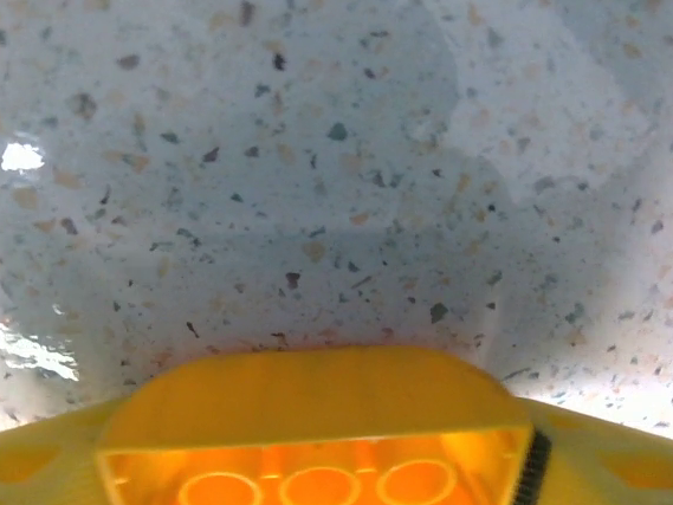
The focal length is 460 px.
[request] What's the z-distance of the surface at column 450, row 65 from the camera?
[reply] 65 mm, roughly.
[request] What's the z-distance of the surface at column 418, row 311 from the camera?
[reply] 86 mm, roughly.
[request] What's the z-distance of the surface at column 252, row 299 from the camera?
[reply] 81 mm, roughly.
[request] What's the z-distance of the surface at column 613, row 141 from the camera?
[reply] 73 mm, roughly.
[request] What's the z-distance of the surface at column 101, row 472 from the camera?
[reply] 65 mm, roughly.
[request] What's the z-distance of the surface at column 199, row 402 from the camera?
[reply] 73 mm, roughly.
